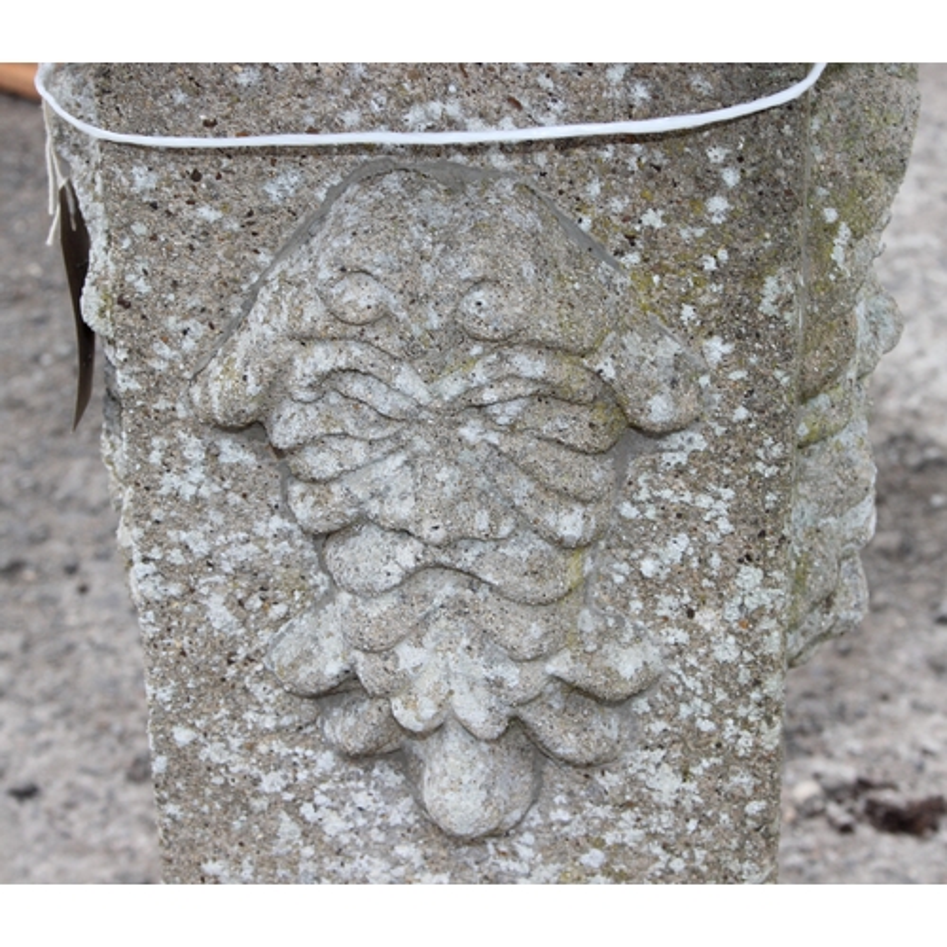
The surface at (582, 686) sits 78.1cm from the camera.
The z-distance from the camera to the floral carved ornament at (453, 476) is 74.4cm.
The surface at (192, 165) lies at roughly 73.2cm from the camera.
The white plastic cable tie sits 71.6cm from the camera.
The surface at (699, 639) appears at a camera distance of 78.3cm.
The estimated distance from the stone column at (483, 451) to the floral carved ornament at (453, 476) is 1.3cm.
